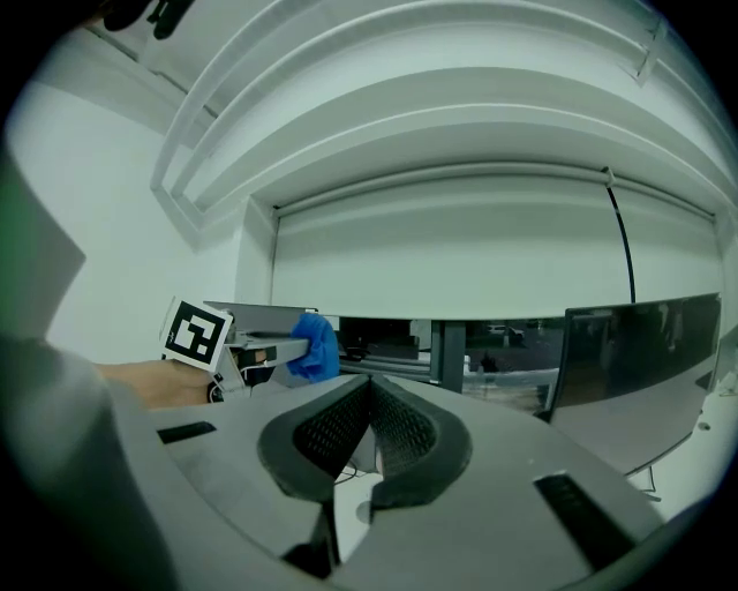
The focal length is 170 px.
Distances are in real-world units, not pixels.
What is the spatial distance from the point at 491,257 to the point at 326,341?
593 millimetres

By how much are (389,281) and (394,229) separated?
0.697 feet

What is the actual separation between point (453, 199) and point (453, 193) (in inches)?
1.08

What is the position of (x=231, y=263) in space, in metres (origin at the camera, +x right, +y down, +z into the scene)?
(-0.723, -0.147, 0.764)

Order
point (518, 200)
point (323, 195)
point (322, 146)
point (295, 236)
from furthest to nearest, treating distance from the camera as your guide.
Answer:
point (295, 236) > point (323, 195) > point (322, 146) > point (518, 200)

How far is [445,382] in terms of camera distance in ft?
1.914

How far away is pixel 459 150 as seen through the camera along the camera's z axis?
50.4cm

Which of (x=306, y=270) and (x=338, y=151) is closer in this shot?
(x=338, y=151)

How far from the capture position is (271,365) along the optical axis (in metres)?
0.197

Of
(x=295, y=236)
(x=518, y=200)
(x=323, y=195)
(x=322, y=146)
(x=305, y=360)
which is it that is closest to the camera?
(x=305, y=360)

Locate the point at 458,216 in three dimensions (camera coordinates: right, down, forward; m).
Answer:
(0.331, -0.283, 0.584)

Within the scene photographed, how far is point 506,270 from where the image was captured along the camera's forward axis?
0.508 m

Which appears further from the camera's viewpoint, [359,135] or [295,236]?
[295,236]

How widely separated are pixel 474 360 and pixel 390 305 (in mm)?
393

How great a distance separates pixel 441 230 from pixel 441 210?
0.272ft

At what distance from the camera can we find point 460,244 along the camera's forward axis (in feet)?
1.890

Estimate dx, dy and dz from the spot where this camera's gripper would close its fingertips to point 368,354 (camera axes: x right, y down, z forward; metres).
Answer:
(-0.001, 0.245, 0.691)

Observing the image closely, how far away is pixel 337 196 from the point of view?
2.575 feet

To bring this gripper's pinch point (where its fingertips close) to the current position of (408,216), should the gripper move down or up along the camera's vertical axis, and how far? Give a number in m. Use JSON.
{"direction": "up", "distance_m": 0.355}

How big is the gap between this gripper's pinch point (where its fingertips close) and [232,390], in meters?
0.178

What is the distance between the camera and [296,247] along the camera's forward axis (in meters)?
0.873

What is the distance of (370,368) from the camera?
73.4 centimetres

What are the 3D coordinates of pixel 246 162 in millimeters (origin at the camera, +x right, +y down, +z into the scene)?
(-713, -747, 739)

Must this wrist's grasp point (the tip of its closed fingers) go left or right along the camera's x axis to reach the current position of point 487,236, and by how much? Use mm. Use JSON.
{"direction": "right", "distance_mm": 425}

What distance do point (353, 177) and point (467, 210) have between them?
51.3 centimetres

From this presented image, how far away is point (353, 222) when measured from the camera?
2.468ft
